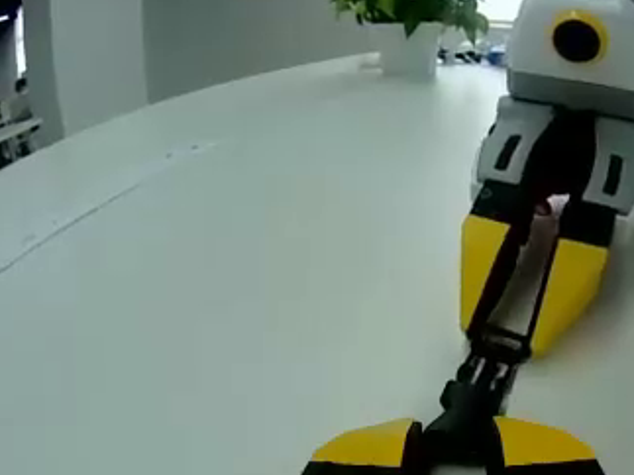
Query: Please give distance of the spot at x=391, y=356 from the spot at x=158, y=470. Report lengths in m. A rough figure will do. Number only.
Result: 0.10
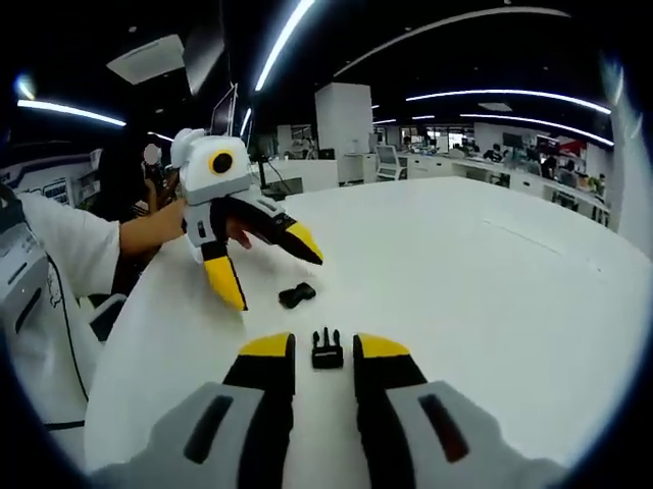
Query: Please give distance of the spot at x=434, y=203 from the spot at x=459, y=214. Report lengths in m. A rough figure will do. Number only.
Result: 0.09
